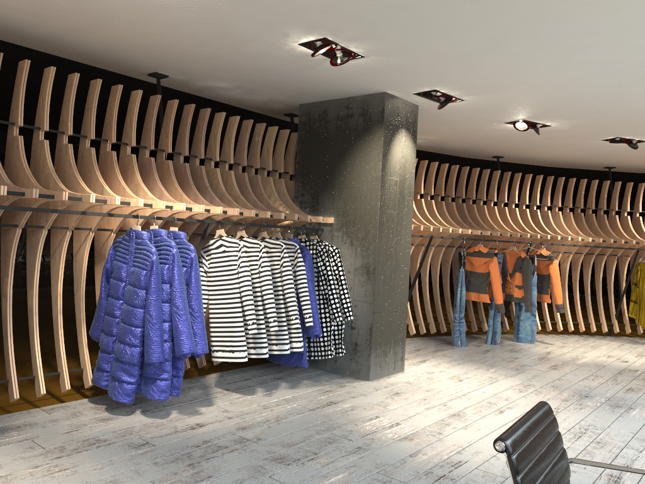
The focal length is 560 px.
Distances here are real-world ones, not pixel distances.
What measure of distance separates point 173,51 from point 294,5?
1.47 metres

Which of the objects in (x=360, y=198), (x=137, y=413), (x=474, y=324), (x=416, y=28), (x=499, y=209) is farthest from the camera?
(x=499, y=209)

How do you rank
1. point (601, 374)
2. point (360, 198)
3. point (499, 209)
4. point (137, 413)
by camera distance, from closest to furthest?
point (137, 413) → point (360, 198) → point (601, 374) → point (499, 209)

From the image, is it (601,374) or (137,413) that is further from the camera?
(601,374)

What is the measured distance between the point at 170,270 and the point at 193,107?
1841 mm

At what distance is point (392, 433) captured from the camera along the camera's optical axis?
155 inches

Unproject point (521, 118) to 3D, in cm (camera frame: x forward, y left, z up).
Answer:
(617, -220, 125)

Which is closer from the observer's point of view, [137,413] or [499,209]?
[137,413]

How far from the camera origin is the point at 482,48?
404 centimetres

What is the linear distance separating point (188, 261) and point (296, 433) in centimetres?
146

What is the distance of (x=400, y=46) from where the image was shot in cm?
408

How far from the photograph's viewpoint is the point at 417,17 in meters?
3.55

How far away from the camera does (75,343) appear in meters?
6.34

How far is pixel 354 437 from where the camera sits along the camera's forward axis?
3811 millimetres

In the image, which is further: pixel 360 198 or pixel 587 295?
pixel 587 295

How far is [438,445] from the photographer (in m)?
3.74

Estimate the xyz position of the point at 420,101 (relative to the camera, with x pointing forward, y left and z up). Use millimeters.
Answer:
(5645, -990, 1326)

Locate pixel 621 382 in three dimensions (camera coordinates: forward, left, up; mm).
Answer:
(5847, -3129, -1574)

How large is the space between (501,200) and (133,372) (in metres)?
6.47

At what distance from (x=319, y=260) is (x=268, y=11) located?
95.1 inches

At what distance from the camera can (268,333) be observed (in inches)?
196

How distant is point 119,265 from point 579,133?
5.51 metres

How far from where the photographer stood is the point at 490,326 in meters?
7.66
